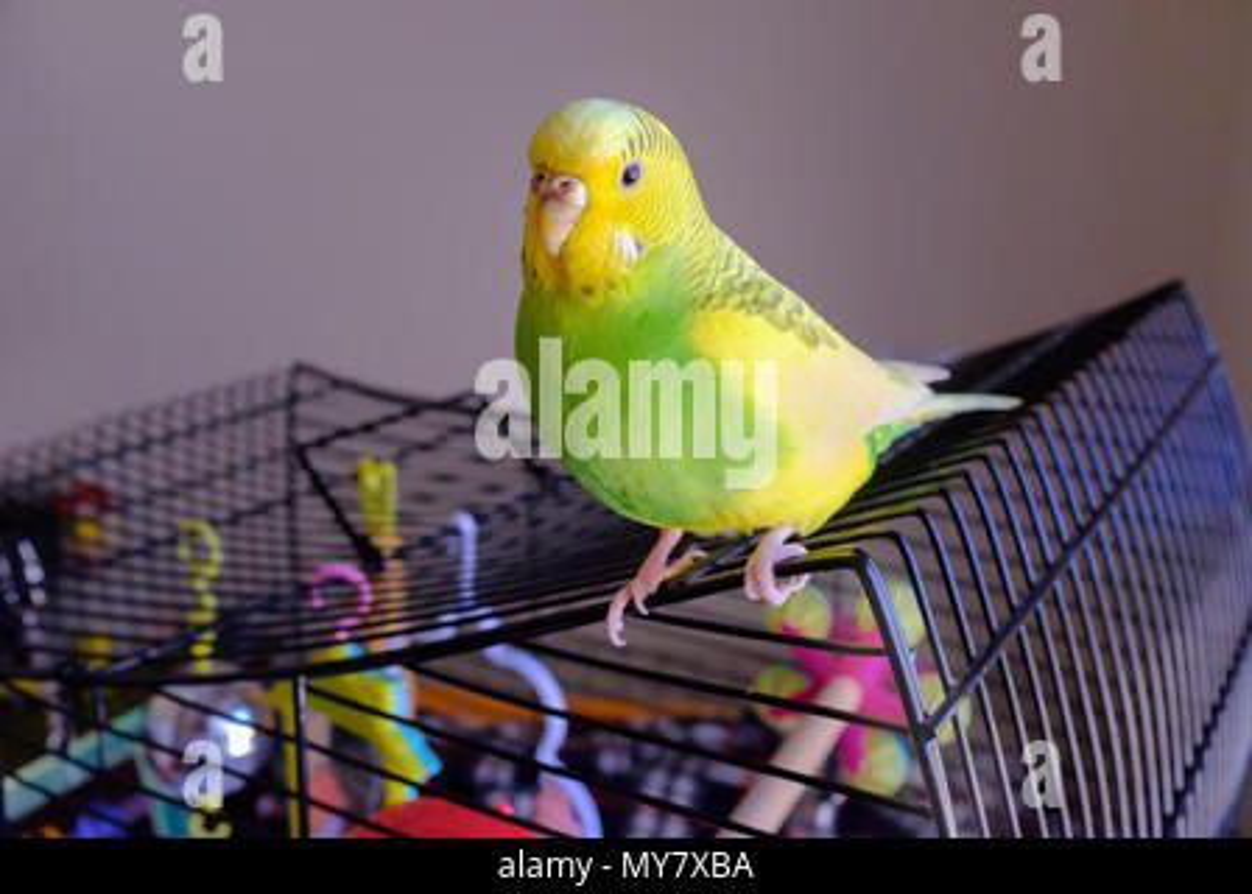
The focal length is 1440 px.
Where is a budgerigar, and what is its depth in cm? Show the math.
Position in the image: (686, 311)
Opposite edges: (540, 127), (820, 523)
Size in pixels = √((820 - 540)² + (523 - 127)²) = 485 px
True size ≈ 8.5 cm
Depth = focal length × true size / size in pixels = 1440 × 8.5 / 485 = 25.2 cm
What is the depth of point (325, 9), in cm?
37.1
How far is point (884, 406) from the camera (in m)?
0.280
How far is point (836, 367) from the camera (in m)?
0.272
